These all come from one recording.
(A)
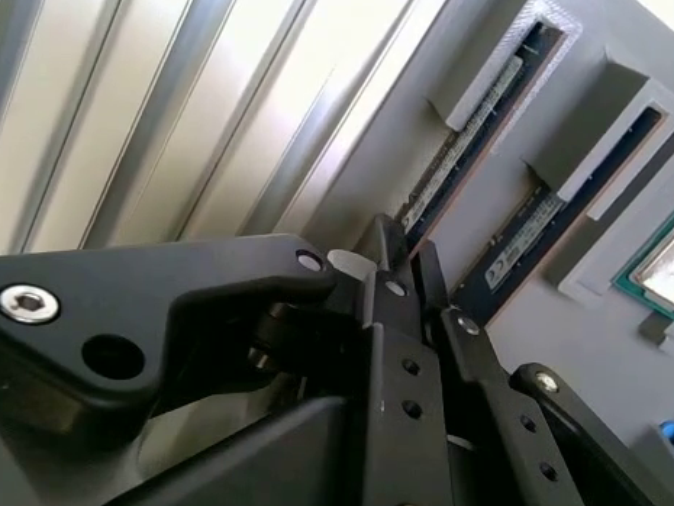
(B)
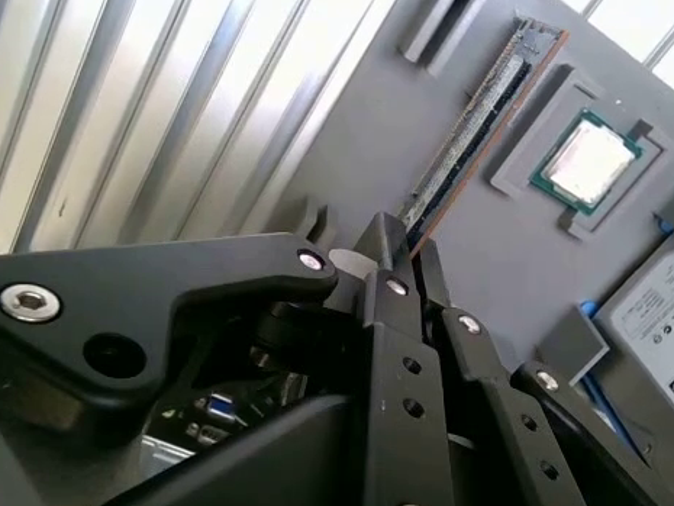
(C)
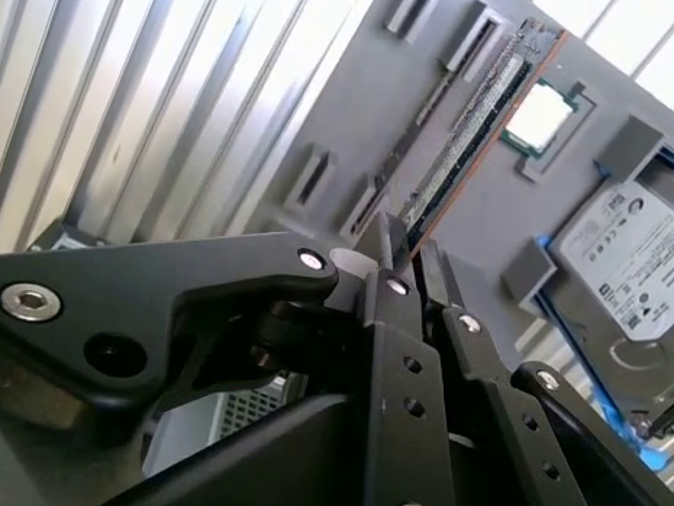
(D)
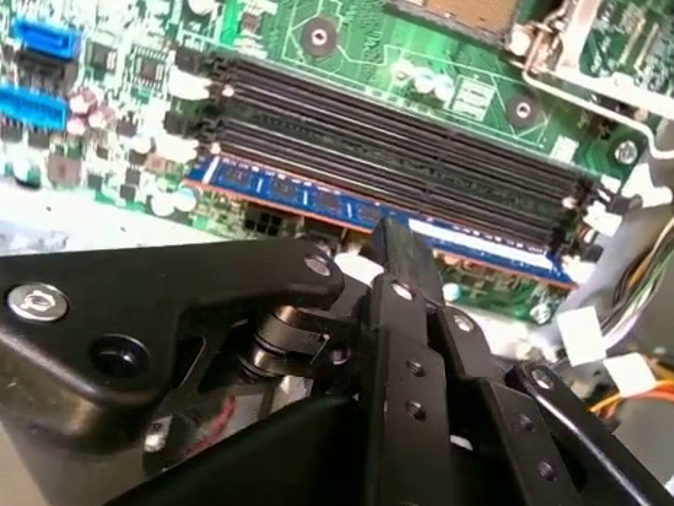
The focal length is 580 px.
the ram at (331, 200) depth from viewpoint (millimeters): 192
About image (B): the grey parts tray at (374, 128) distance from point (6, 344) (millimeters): 205
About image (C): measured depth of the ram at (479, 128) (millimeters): 136
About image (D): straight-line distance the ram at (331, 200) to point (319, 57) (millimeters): 49
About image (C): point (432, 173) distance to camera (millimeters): 152
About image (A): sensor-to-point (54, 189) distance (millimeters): 174
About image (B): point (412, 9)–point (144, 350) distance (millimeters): 200
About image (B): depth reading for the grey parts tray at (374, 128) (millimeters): 250
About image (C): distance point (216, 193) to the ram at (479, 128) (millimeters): 240
